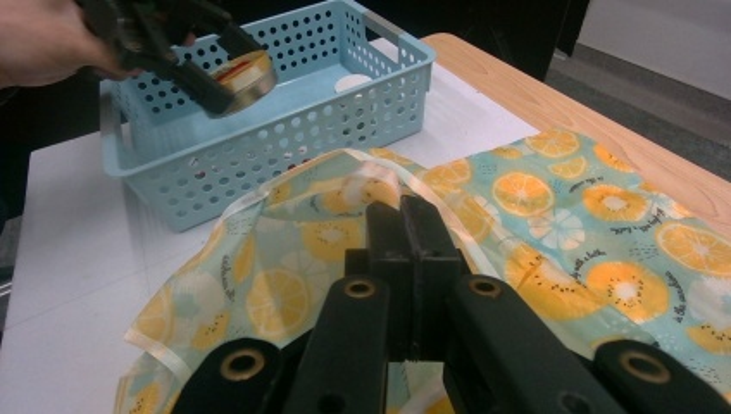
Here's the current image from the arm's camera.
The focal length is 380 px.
What's the distance from my viewpoint to the fruit-print bag at pixel x=552, y=214, in inches? Reply in plain English. That's 12.1 inches.
Tell me which of pixel x=254, y=25 and pixel x=543, y=218 sits nearer to the lens. Reply in plain English. Pixel x=543, y=218, I think.
Does pixel x=402, y=87 appear deeper in the image than pixel x=637, y=112? (yes/no) No.
